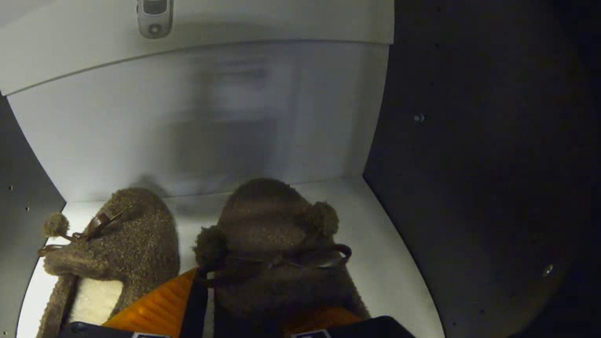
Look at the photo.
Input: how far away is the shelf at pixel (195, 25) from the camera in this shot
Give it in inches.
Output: It's roughly 5.2 in from the lens.
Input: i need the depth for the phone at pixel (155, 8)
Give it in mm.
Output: Looks like 115 mm.
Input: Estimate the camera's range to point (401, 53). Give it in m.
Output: 0.161 m or so.
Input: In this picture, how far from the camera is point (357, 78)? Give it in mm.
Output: Approximately 190 mm.
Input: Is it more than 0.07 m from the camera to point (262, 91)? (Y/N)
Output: Y
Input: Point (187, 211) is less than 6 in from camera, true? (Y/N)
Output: N
